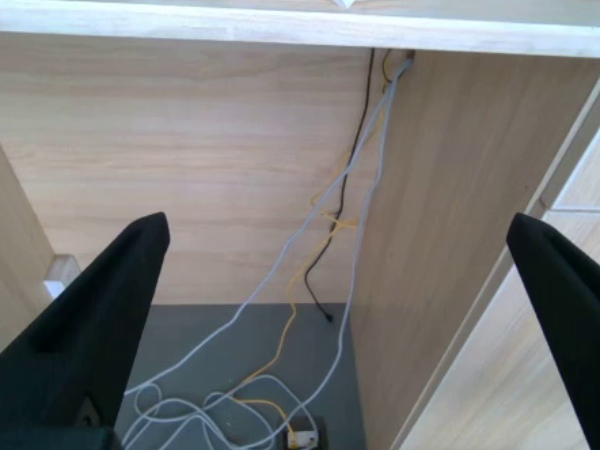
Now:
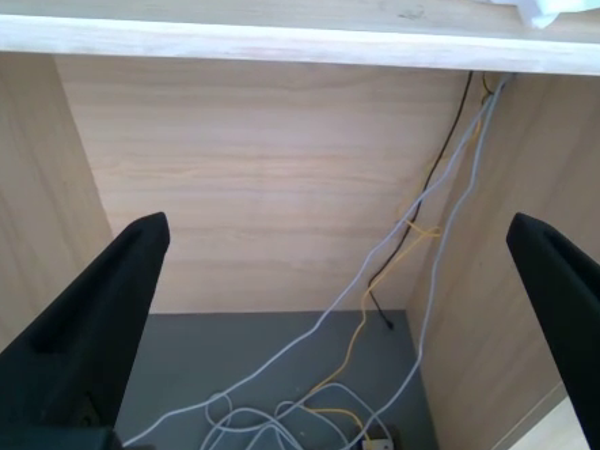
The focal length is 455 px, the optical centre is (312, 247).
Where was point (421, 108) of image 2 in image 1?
[330, 98]
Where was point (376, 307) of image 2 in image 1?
[313, 300]
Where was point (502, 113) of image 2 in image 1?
[402, 102]
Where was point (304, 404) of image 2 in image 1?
[233, 395]
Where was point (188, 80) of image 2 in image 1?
[91, 70]
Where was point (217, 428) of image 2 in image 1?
[144, 418]
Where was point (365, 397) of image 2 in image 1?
[294, 389]
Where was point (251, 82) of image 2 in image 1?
[155, 71]
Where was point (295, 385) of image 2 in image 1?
[227, 376]
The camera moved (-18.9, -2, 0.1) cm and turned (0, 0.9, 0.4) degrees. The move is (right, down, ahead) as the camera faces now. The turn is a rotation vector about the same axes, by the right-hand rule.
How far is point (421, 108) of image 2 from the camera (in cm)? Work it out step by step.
In image 1: (330, 98)
Lens distortion: small
Without the rotation = (330, 98) rotated by (0, -0.9, -0.4) degrees = (322, 98)
Parallax in x = 322 − 421 = -99 px
Pixels from centre = 322 − 312 = 10 px
Depth = (focal length × move right − pixels from centre × move ahead) ÷ parallax = (455 × (-18.9) − 10 × 0.1) ÷ (-99) = (-8599.5 − 1) ÷ (-99) = -8600.5 ÷ (-99) = 86.9 cm
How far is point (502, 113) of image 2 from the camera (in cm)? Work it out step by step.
In image 1: (402, 102)
Lens distortion: small
Without the rotation = (402, 102) rotated by (0, -0.9, -0.4) degrees = (394, 102)
Parallax in x = 394 − 502 = -108 px
Pixels from centre = 394 − 312 = 82 px
Depth = (focal length × move right − pixels from centre × move ahead) ÷ parallax = (455 × (-18.9) − 82 × 0.1) ÷ (-108) = (-8599.5 − 8.2) ÷ (-108) = -8607.7 ÷ (-108) = 79.7 cm
